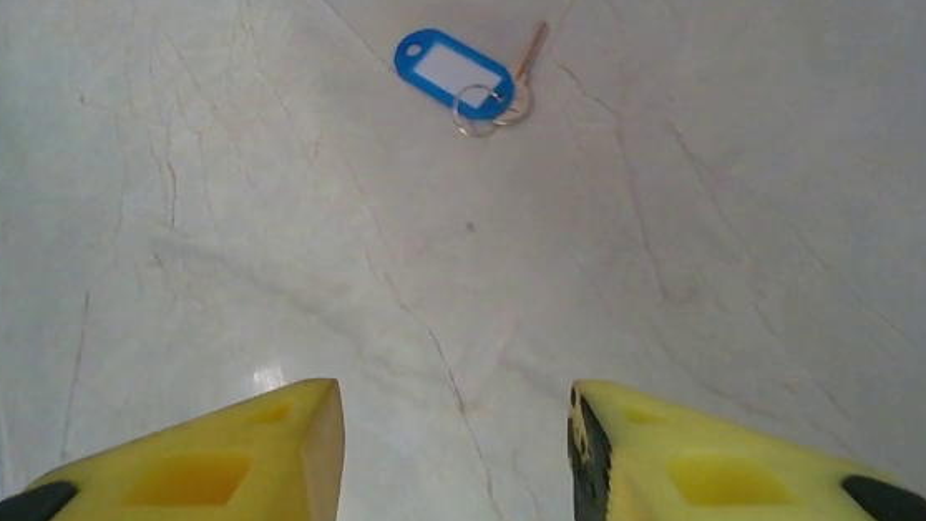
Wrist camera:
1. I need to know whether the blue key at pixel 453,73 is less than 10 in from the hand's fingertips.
Yes.
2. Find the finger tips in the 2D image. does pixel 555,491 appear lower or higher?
Lower.
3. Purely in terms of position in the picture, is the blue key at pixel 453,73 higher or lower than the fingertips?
Higher.
